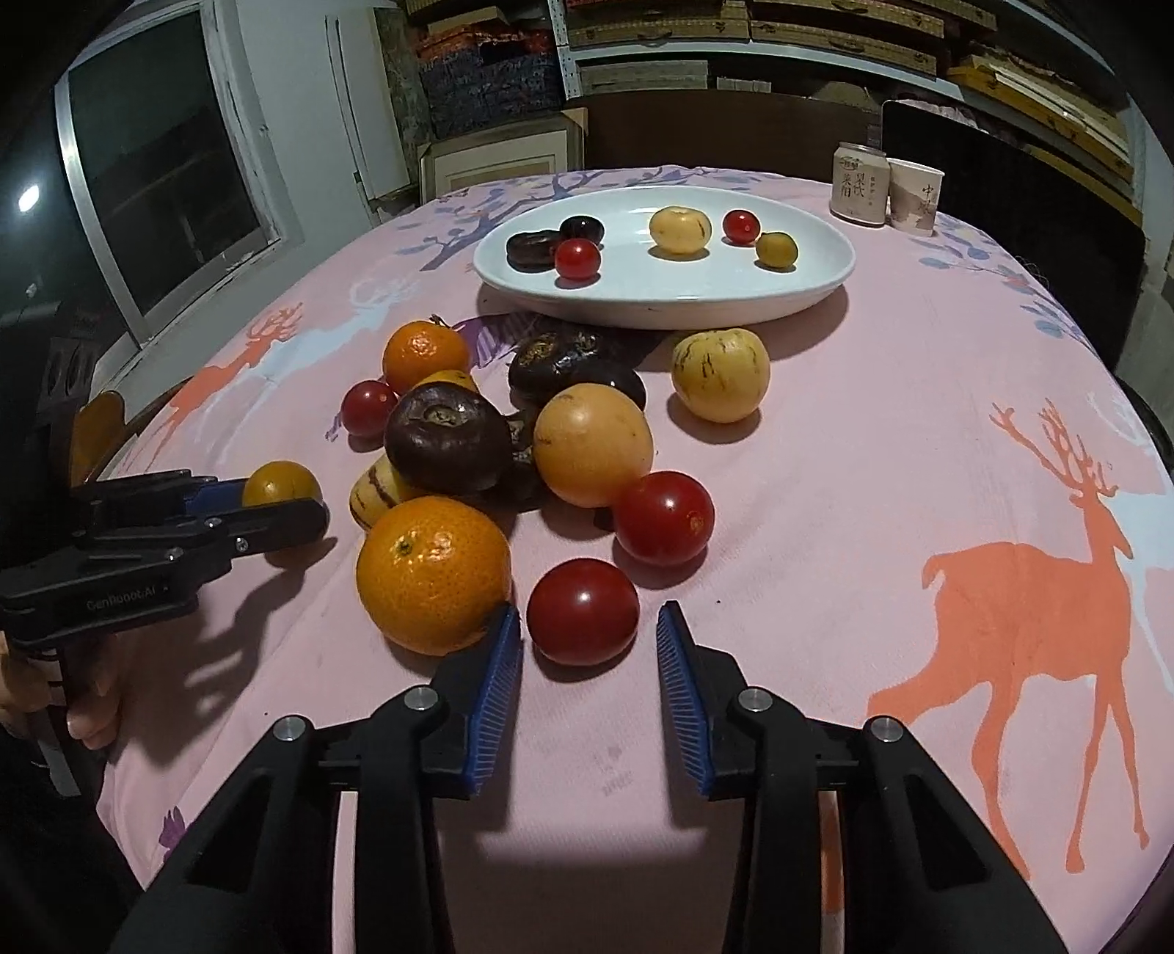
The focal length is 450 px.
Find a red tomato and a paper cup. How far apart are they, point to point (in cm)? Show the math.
Red tomato: at (585, 607), depth: about 11.1 cm
Paper cup: at (915, 187), depth: about 29.4 cm
Offset across the image: about 49.7 cm
Depth offset = 29.4 - 11.1 = 18.3 cm
Total distance = sqrt(offset across the image^2 + depth offset^2) = sqrt(49.7^2 + 18.3^2) = 53.0 cm
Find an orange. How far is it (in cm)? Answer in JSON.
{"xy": [434, 561], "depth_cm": 10.9}
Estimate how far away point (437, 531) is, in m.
0.114
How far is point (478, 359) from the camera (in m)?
0.239
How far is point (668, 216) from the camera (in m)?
0.263
